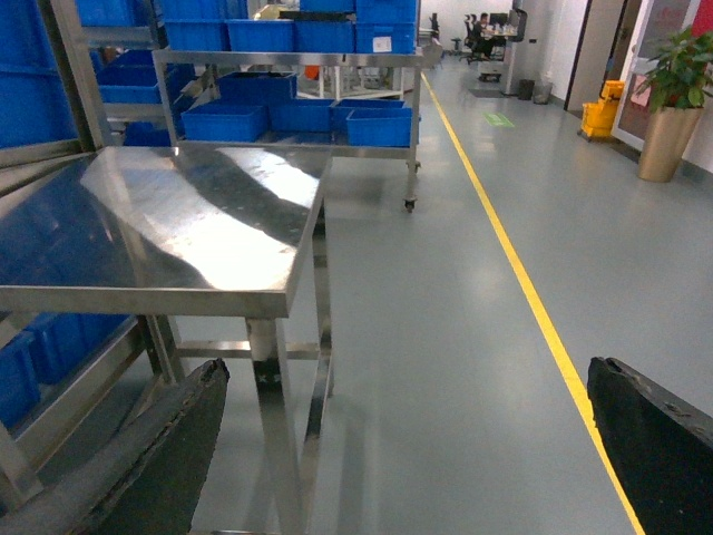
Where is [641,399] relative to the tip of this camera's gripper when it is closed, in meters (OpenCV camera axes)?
(0.044, 0.000, -0.016)

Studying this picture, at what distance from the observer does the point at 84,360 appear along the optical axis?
1.161m

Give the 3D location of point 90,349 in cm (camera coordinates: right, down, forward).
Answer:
(-74.3, 19.4, 121.2)

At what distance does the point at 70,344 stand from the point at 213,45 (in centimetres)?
195.4

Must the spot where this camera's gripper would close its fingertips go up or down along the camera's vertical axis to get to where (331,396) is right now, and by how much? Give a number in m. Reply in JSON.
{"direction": "down", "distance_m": 0.358}

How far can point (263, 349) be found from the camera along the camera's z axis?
569 millimetres

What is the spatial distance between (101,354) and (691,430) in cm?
134.3

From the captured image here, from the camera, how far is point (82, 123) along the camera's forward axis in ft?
3.318

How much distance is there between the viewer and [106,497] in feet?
0.200

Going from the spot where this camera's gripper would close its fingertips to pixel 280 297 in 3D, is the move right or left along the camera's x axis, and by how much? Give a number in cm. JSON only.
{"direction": "left", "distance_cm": 10.6}

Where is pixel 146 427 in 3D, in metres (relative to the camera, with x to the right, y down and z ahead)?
(-0.036, 0.025, 0.075)

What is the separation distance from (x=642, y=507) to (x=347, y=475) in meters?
1.217

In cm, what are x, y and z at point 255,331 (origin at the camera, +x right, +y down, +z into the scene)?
(-13.4, 6.6, 55.2)

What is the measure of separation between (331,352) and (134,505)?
1.295 metres

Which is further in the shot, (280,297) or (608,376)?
(280,297)

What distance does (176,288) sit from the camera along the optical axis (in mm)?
524

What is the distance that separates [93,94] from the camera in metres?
1.008

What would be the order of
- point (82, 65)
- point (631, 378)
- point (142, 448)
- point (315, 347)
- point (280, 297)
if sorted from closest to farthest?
point (142, 448)
point (631, 378)
point (280, 297)
point (82, 65)
point (315, 347)

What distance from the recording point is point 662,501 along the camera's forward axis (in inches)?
3.14

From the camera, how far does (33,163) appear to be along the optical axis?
0.888 meters

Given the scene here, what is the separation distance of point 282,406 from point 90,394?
0.768 metres

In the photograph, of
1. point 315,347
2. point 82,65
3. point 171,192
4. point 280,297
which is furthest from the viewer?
point 315,347

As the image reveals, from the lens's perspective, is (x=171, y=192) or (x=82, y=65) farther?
(x=82, y=65)

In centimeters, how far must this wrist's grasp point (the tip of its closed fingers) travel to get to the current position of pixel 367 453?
125.0

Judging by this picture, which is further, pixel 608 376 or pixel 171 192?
pixel 171 192

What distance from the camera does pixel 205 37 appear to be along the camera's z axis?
2.422 meters

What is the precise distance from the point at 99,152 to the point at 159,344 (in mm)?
593
